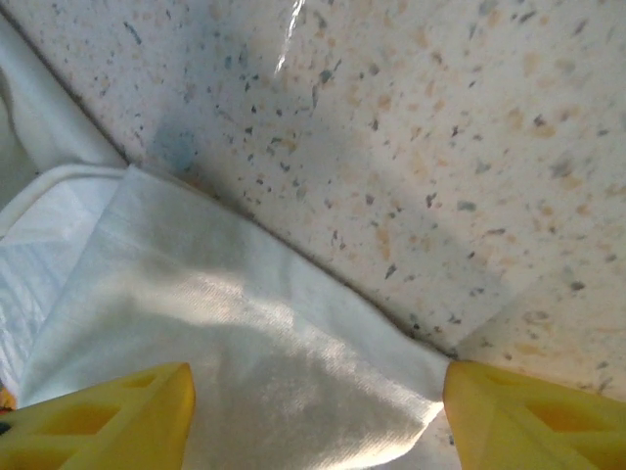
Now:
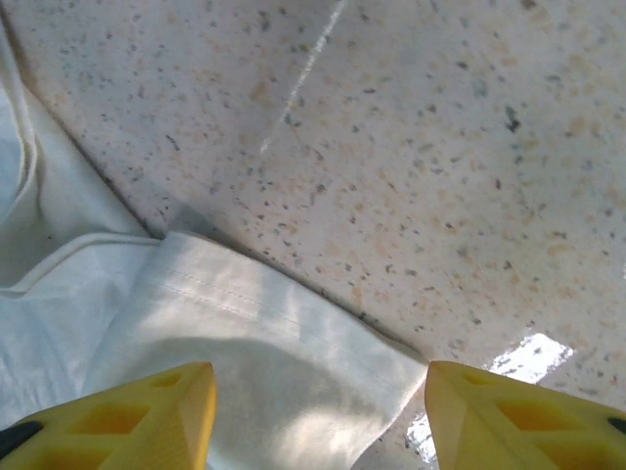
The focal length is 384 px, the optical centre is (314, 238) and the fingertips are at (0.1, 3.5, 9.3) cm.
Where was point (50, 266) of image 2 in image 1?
[23, 207]
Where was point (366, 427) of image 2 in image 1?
[381, 447]
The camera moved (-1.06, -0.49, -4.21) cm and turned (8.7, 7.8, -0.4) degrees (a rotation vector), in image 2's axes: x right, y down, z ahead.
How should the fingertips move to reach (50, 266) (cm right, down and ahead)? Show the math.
Match in image 1: (23, 207)
Lens distortion: small
With the camera's turn undone = (23, 207) rotated by (-8.7, -7.8, 0.4) degrees = (-69, 263)
Parallax in x = -69 - 50 = -119 px
Pixels from centre = -69 - 314 = -383 px
Depth = (focal length · move right - pixels from centre · move ahead) / parallax = (384 · (-1.06) - (-383) · (-4.21)) / (-119) = (-407.04 - 1612.43) / (-119) = -2019.47 / (-119) = 17.0 cm
Right of the camera = (x - centre x) · depth / focal length = (50 - 314) · 17.0 / 384 = -11.7 cm
Down from the camera = (y - centre y) · depth / focal length = (266 - 238) · 17.0 / 384 = 1.2 cm
Offset = (right, down, depth) - fingertips = (-11.7, 1.2, 17.0) - (0.1, 3.5, 9.3) = (-11.8, -2.3, 7.7) cm
Is that point where the fingertips would close? no
